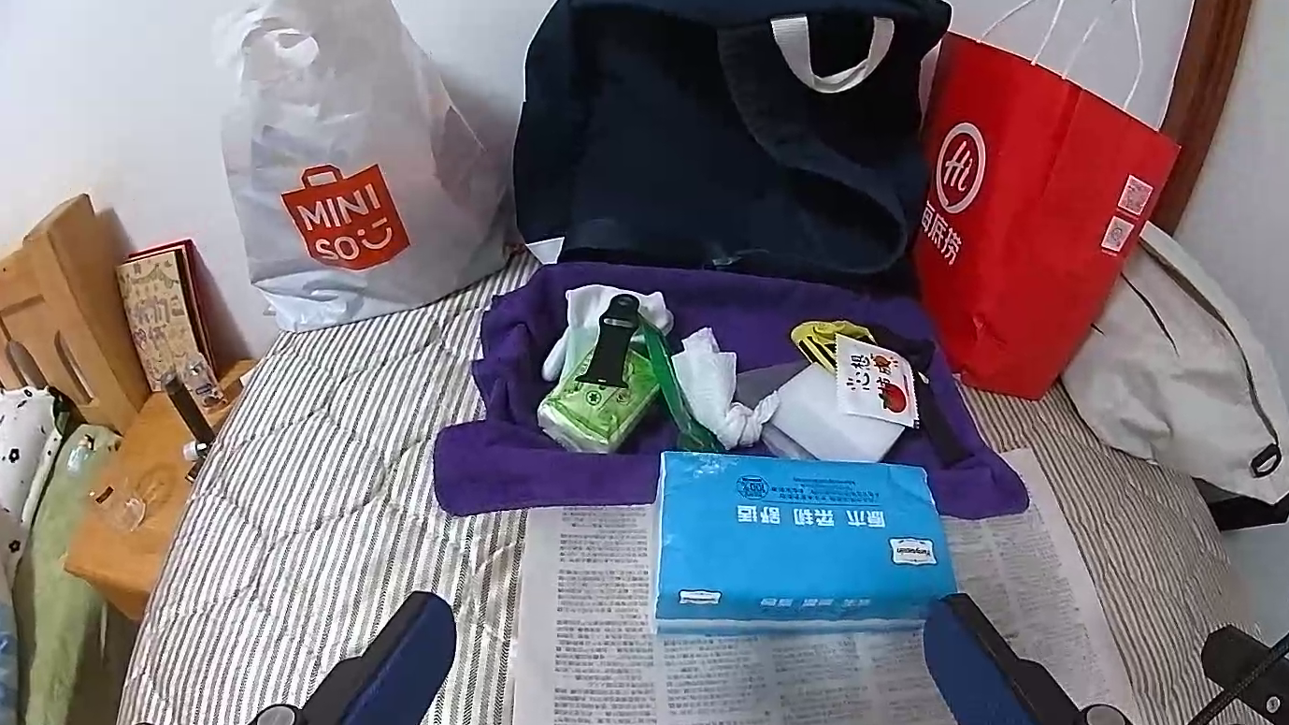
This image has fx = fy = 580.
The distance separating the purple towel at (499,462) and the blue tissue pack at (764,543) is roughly 0.159 metres.
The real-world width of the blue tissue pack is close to 0.091 metres.
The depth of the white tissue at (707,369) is 0.368 metres.
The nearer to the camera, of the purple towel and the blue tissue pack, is the blue tissue pack.
